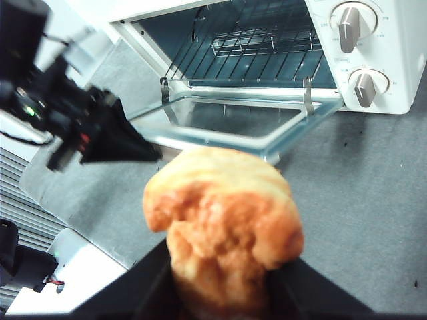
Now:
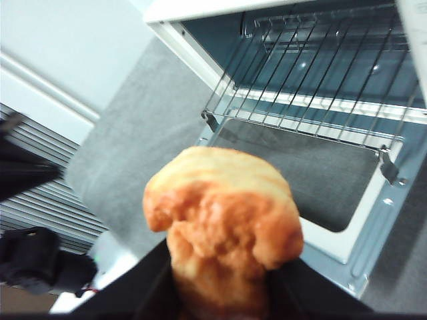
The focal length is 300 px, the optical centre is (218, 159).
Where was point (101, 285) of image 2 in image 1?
[61, 277]
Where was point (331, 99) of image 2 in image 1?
[267, 86]
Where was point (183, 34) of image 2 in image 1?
[142, 34]
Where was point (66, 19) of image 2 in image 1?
hidden
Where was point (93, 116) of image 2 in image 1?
hidden
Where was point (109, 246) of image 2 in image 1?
[69, 240]
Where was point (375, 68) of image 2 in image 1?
[301, 65]
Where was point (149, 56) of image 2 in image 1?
[107, 67]
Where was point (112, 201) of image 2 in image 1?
[71, 199]
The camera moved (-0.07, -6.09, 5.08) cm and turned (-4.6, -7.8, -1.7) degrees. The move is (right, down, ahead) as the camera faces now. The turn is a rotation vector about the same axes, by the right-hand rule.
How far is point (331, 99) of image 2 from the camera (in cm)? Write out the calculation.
Match in image 1: (267, 86)
Lens distortion: small
Without the rotation = (267, 86) rotated by (4.6, 7.8, 1.7) degrees = (315, 59)
Parallax in y = 59 - 99 = -40 px
Pixels from centre = 59 - 159 = -100 px
Depth = (focal length * move down - pixels from centre * move ahead) / parallax = (300 * (-6.09) - (-100) * 5.08) / (-40) = (-1827 - (-508)) / (-40) = -1319 / (-40) = 33.0 cm
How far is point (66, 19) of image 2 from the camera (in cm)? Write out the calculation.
Match in image 1: hidden, so can't triangulate
Estimated depth ~ 125.9 cm
